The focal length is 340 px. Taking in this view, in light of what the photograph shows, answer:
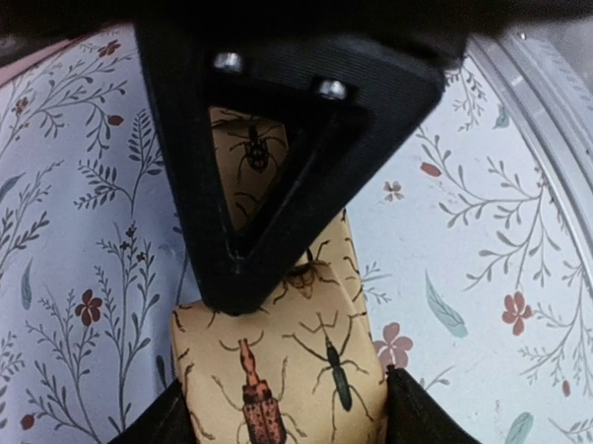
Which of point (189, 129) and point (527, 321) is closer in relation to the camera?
point (189, 129)

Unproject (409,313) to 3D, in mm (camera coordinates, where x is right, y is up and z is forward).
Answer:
(45, -36, 125)

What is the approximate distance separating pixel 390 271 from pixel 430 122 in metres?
0.090

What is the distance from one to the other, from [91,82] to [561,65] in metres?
0.377

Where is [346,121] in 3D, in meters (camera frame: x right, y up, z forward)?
(0.011, 0.022, 0.071)

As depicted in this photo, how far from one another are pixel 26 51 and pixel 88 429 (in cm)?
13.7

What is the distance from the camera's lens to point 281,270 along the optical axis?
3.33 inches

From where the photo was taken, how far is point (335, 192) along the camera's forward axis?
3.02 inches

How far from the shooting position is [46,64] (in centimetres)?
18.6

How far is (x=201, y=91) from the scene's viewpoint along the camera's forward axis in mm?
61

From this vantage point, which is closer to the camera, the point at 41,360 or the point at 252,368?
the point at 252,368

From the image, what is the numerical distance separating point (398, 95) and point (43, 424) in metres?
0.171

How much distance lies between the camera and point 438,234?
0.140m

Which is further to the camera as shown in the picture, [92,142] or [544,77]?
[544,77]

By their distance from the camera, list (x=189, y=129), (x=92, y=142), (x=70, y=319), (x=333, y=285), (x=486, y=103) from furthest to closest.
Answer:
(x=486, y=103) → (x=92, y=142) → (x=70, y=319) → (x=333, y=285) → (x=189, y=129)

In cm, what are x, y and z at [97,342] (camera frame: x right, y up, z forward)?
(-8.0, -4.9, 11.3)

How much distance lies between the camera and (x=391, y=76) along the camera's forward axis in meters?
0.061

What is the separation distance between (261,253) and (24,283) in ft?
0.414

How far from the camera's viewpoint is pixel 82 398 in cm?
10.2

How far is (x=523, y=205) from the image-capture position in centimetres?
14.9

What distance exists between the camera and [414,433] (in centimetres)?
7.0

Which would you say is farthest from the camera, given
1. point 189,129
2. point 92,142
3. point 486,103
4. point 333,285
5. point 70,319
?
point 486,103

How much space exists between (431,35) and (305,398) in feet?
0.278
